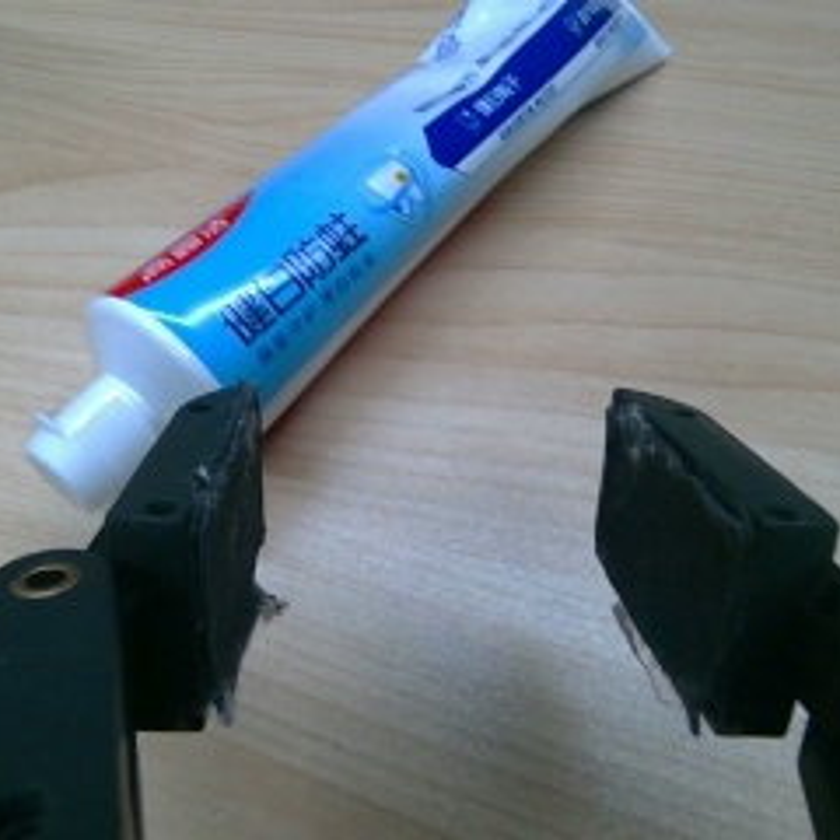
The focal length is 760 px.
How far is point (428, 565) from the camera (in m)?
0.137
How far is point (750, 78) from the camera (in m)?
0.213
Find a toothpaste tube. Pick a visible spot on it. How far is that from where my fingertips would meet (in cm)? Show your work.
Where the fingertips would meet: at (429, 464), depth ≈ 11.2 cm
Toothpaste tube: at (239, 309), depth ≈ 12.6 cm
Forward = object depth - fingertip depth = 12.6 - 11.2 = 1.4 cm
Right of the fingertips ≈ -3.0 cm
Down from the fingertips ≈ -2.5 cm
Distance = √(forward² + right² + down²) = √(1.4² + (-3.0)² + (-2.5)²) = 4.1 cm
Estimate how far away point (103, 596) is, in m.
0.066
